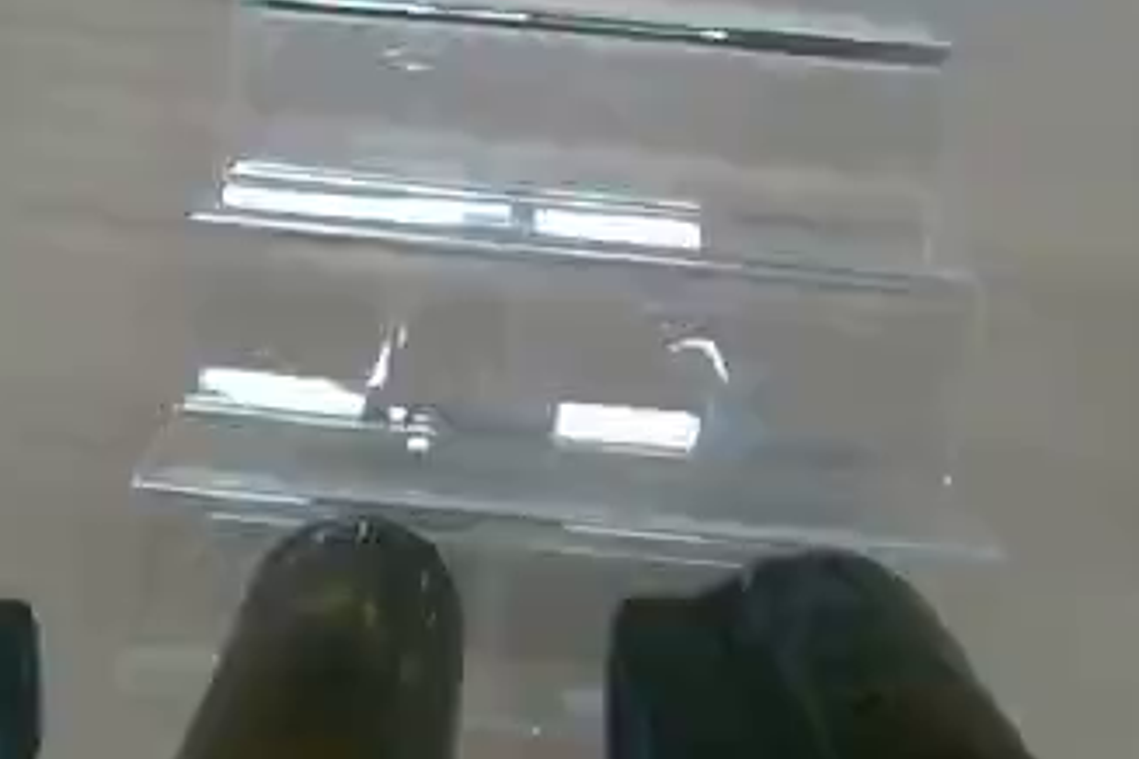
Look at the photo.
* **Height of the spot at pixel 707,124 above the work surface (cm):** 0.0
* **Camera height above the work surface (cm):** 57.0
